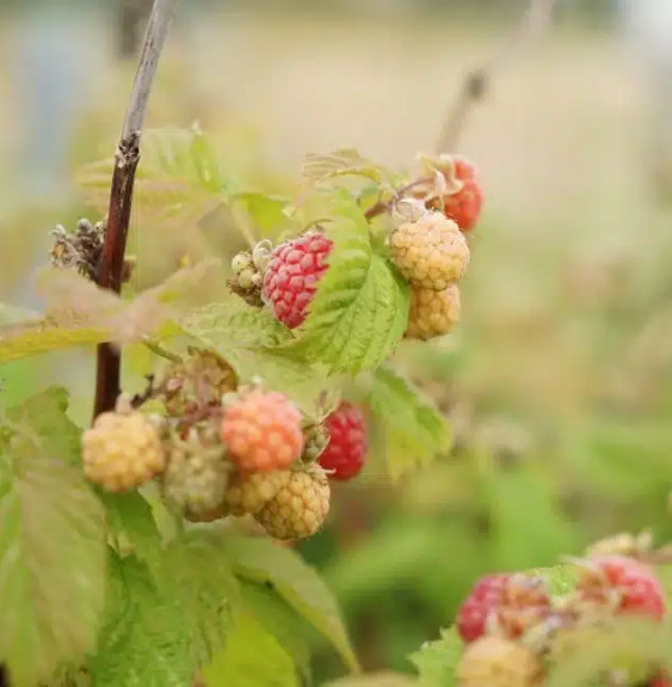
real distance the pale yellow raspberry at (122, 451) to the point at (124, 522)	30 mm
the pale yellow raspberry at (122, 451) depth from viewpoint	339 mm
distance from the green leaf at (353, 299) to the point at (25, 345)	67 mm
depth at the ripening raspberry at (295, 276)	372 mm
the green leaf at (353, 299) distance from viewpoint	374 mm
